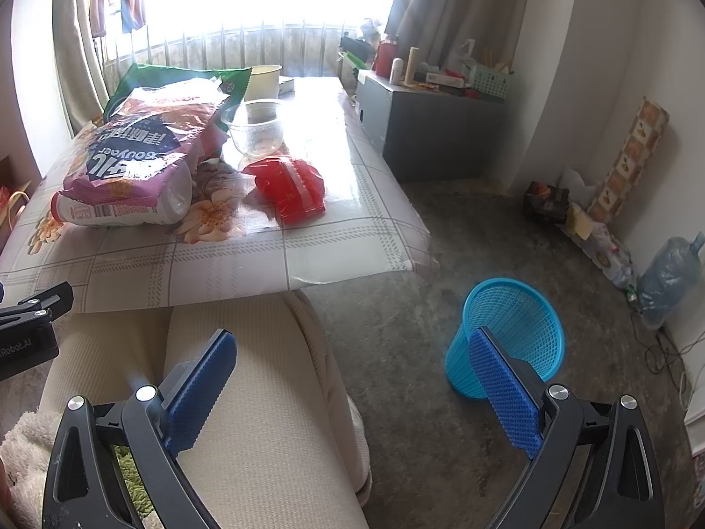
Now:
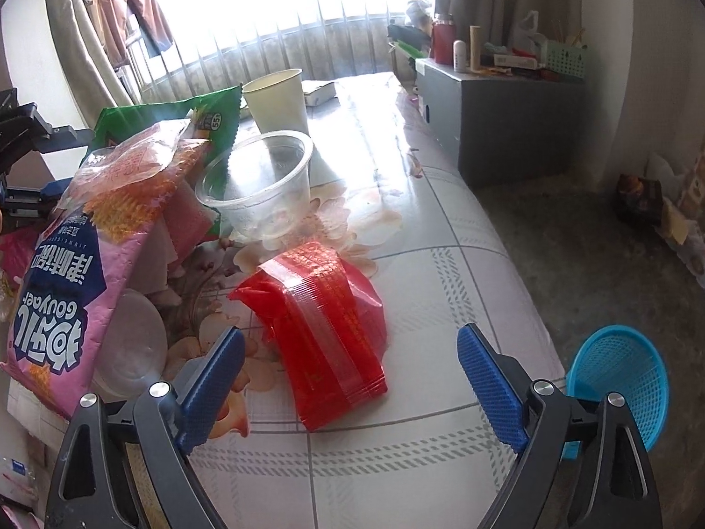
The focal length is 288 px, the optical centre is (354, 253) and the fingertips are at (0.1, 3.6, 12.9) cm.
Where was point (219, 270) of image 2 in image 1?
[222, 171]
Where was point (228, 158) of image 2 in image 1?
[237, 108]
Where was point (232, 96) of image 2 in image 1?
[244, 74]
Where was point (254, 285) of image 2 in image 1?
[258, 163]
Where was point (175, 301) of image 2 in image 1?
[193, 183]
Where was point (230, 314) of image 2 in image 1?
[233, 189]
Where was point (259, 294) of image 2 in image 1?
[260, 167]
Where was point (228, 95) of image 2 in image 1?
[241, 73]
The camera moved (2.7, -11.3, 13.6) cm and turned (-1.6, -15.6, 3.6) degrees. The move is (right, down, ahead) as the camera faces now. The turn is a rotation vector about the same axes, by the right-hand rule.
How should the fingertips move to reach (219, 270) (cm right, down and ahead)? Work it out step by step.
In image 1: (222, 171)
Lens distortion: too large to triangulate
Estimated depth ≈ 20.0 cm
Right of the camera ≈ -10.1 cm
Down from the camera ≈ 1.2 cm
Offset = (right, down, depth) - fingertips = (-10.1, 1.2, 20.0) - (0.1, 3.6, 12.9) = (-10.2, -2.4, 7.1) cm
Between the fingers? no
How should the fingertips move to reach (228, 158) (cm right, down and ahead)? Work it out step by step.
In image 1: (237, 108)
Lens distortion: too large to triangulate
Estimated depth ≈ 18.8 cm
Right of the camera ≈ -9.2 cm
Down from the camera ≈ -7.0 cm
Offset = (right, down, depth) - fingertips = (-9.2, -7.0, 18.8) - (0.1, 3.6, 12.9) = (-9.3, -10.6, 5.9) cm
Between the fingers? no
